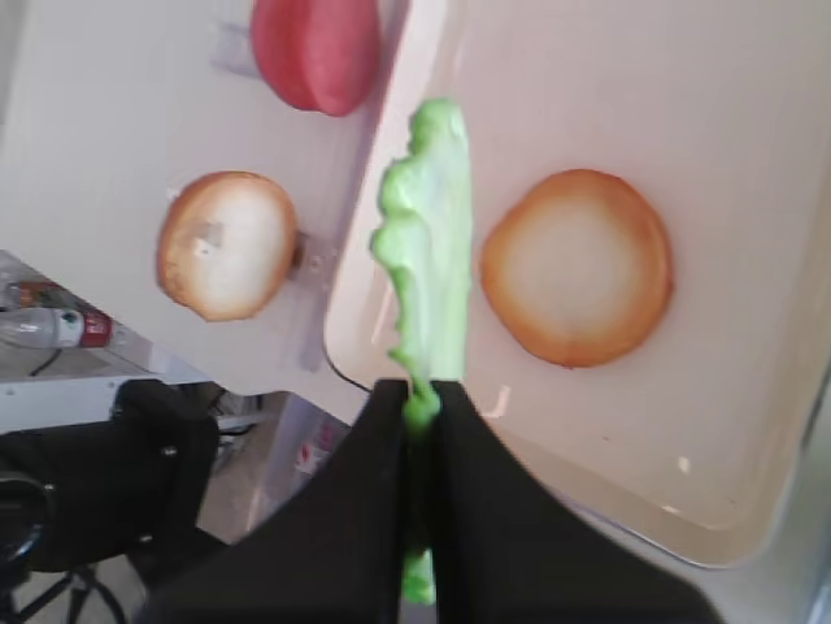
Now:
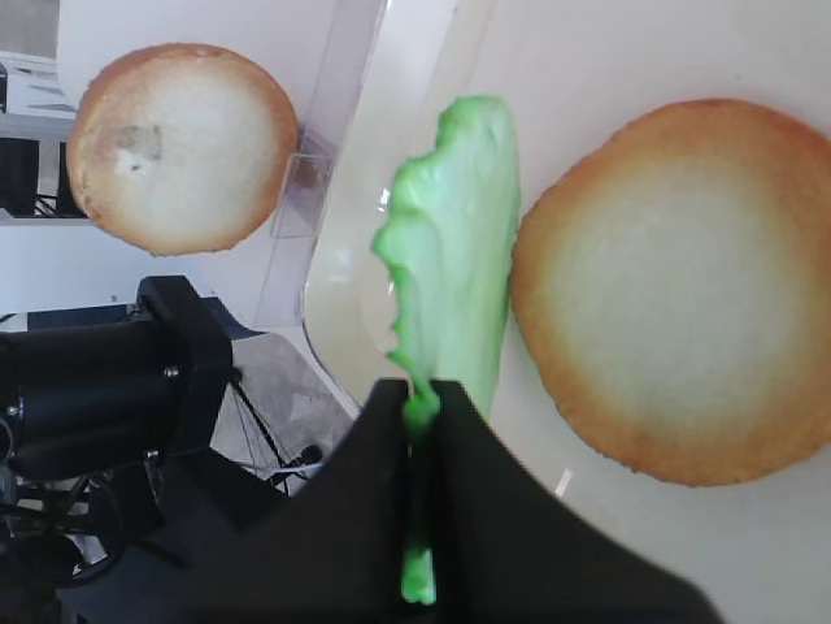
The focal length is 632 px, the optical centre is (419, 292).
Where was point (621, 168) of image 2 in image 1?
[533, 209]
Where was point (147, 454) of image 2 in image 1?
[142, 539]
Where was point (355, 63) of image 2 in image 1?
[340, 182]
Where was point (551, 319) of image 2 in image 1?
[509, 297]
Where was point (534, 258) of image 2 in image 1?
[492, 266]
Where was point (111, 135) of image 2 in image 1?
[193, 229]
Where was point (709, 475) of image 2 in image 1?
[611, 352]
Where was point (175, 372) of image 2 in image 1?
[173, 451]
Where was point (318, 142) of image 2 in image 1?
[315, 235]
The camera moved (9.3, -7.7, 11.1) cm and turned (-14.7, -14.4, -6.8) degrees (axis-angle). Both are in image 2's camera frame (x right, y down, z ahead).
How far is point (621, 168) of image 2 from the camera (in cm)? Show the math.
Match in image 1: (533, 209)
Lens distortion: small
With the camera's turn undone = (533, 209) rotated by (14.7, 14.4, 6.8) degrees = (746, 46)
Parallax in x = 746 - 621 = 125 px
Pixels from centre = 746 - 419 = 327 px
Depth = (focal length * move right - pixels from centre * move ahead) / parallax = (632 * 9.3 - 327 * 11.1) / 125 = (5877.6 - 3629.7) / 125 = 2247.9 / 125 = 18.0 cm
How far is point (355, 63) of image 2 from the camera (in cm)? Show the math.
Match in image 1: (340, 182)
Lens distortion: small
With the camera's turn undone = (340, 182) rotated by (14.7, 14.4, 6.8) degrees = (525, 2)
Parallax in x = 525 - 355 = 170 px
Pixels from centre = 525 - 419 = 106 px
Depth = (focal length * move right - pixels from centre * move ahead) / parallax = (632 * 9.3 - 106 * 11.1) / 170 = (5877.6 - 1176.6) / 170 = 4701 / 170 = 27.7 cm
